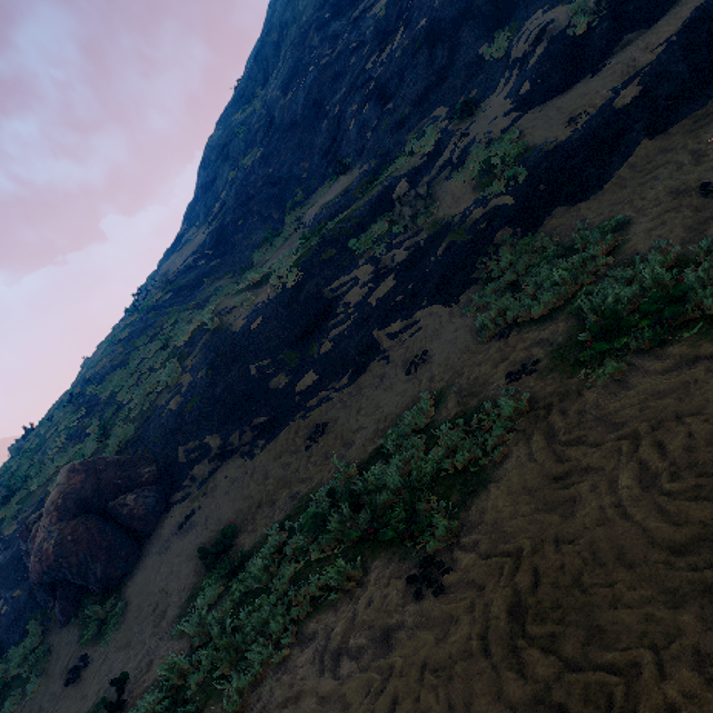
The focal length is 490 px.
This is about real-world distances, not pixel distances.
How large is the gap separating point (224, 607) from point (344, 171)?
17.0 meters

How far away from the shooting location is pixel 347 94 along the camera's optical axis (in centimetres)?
2332

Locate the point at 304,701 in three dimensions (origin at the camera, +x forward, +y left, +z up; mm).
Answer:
(4235, 444, -3019)

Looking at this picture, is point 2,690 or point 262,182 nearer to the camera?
point 2,690

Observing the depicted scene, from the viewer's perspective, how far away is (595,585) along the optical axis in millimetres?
3096

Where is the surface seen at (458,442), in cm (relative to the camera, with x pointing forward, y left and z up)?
(605, -130, -109)

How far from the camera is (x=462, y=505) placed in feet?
16.5

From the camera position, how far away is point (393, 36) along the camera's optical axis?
71.1 feet

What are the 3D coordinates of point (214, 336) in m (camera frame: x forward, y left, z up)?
(16.63, 4.52, 0.61)

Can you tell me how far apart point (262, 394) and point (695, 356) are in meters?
10.7

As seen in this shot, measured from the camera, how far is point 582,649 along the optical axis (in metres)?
2.82

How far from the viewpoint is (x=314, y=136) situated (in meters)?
25.2

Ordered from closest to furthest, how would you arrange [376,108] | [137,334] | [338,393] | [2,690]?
[338,393]
[2,690]
[376,108]
[137,334]

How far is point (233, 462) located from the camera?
12462 mm

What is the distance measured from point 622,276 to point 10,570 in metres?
19.1

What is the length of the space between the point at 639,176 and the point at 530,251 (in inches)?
90.3

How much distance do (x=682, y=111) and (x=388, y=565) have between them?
987cm

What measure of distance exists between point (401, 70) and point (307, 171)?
23.1 ft

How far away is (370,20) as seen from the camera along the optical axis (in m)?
24.6

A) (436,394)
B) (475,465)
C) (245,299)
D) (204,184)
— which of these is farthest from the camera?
(204,184)

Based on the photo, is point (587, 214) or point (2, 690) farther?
point (2, 690)

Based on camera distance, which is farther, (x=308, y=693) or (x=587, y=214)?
(x=587, y=214)

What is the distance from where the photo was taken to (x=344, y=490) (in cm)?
754
